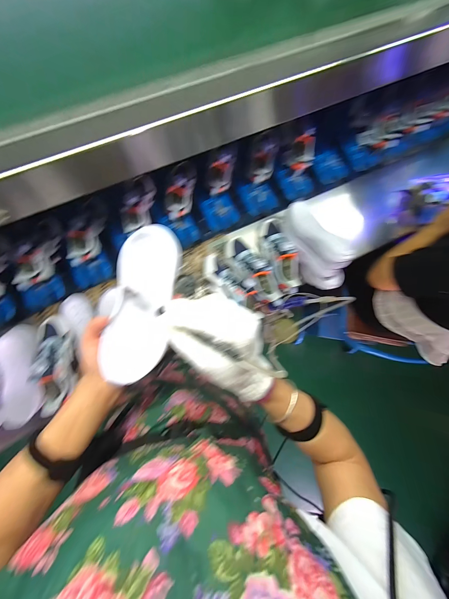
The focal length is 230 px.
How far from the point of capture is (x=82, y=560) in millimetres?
159

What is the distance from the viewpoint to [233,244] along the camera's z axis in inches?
24.93

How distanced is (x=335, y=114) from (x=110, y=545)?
1.174 meters

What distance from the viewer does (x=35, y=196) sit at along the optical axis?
1.772 ft

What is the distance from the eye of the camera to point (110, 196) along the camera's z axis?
0.630 meters

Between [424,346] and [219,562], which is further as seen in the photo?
[424,346]

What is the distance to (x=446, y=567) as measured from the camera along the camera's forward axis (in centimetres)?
135.0

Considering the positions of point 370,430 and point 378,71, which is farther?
point 370,430

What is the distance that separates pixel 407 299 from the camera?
700 millimetres

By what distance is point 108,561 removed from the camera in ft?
0.521

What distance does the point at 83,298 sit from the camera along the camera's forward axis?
606 millimetres

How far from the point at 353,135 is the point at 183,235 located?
2.379 feet

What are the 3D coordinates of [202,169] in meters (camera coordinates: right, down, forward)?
(-0.066, -0.398, 0.693)

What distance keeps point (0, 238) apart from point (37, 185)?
20.6cm

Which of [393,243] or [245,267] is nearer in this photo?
[245,267]

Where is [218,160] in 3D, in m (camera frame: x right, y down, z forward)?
(-0.018, -0.396, 0.645)

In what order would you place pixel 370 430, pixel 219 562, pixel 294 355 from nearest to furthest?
pixel 219 562, pixel 294 355, pixel 370 430

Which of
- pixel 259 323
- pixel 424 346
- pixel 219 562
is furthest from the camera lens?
pixel 424 346

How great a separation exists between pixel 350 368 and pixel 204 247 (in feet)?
6.222

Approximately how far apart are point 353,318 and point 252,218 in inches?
23.51

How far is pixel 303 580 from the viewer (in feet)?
0.519

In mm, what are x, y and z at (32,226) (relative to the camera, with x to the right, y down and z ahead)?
(-494, -188, 582)

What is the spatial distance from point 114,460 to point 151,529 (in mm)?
126
